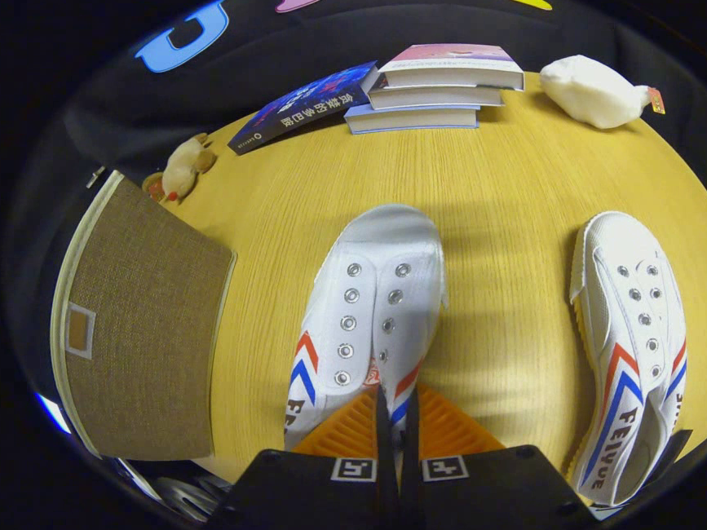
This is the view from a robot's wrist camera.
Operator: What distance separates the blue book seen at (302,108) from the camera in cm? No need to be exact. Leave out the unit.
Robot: 32
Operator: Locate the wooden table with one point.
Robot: (506,189)
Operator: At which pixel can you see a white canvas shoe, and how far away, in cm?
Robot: (372,303), 15 cm
